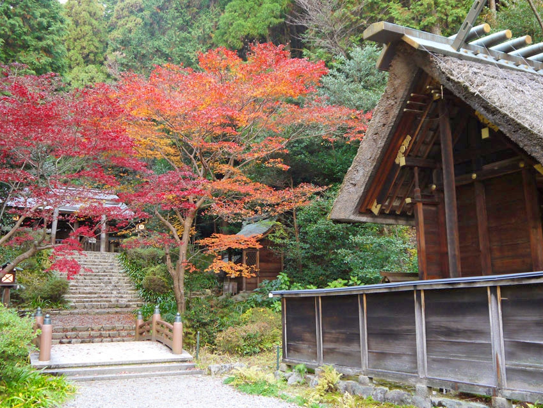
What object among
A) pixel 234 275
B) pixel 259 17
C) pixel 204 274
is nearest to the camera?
pixel 234 275

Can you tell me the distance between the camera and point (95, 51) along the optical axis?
100 feet

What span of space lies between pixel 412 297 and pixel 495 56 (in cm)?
379

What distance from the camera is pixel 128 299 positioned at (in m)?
18.2

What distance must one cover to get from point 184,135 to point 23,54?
1235 centimetres

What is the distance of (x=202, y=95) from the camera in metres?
12.7

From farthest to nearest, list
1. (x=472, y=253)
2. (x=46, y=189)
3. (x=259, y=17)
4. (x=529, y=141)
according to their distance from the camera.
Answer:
(x=259, y=17), (x=46, y=189), (x=472, y=253), (x=529, y=141)

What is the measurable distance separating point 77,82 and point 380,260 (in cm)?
2165

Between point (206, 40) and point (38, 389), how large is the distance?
77.8 ft

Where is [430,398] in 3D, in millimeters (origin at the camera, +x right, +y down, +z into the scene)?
(2008, 2444, 5774)

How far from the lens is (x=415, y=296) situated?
6174 millimetres

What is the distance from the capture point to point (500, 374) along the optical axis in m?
5.02

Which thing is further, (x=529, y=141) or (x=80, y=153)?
(x=80, y=153)

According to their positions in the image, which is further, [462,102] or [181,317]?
[181,317]

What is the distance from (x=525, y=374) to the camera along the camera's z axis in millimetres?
4807

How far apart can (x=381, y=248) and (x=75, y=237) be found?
29.9 ft

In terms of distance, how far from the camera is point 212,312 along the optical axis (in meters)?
13.7

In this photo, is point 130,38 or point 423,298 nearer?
point 423,298

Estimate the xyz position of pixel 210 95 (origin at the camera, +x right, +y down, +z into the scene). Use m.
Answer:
(-1.65, -2.97, 12.62)

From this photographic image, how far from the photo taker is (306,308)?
8.40m

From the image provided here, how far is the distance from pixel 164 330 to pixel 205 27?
20434 millimetres

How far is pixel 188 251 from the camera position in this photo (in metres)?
19.7

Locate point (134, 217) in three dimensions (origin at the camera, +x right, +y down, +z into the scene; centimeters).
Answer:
(-401, 39, 1356)
